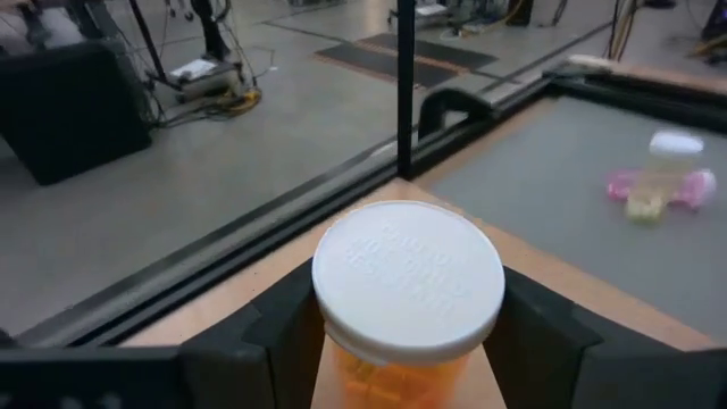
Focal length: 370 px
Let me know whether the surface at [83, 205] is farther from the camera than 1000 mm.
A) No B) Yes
B) Yes
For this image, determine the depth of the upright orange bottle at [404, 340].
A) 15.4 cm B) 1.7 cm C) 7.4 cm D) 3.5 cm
C) 7.4 cm
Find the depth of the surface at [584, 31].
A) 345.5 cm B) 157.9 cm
A) 345.5 cm
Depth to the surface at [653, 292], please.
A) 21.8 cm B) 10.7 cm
A) 21.8 cm
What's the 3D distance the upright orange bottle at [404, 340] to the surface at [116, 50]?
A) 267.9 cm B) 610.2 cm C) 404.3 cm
A) 267.9 cm
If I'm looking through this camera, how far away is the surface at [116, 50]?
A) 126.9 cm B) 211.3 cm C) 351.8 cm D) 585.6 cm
B) 211.3 cm
